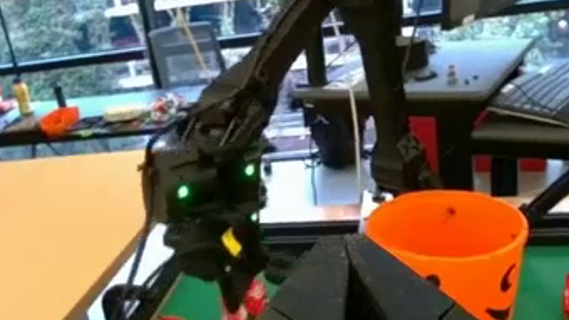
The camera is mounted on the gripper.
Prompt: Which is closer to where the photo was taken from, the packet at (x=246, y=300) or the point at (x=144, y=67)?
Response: The packet at (x=246, y=300).

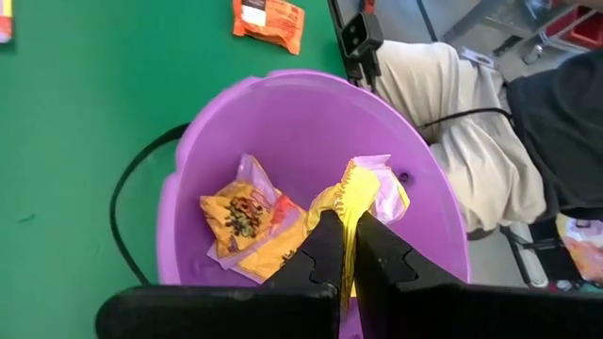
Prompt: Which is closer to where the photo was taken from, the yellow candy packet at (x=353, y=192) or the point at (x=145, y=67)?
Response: The yellow candy packet at (x=353, y=192).

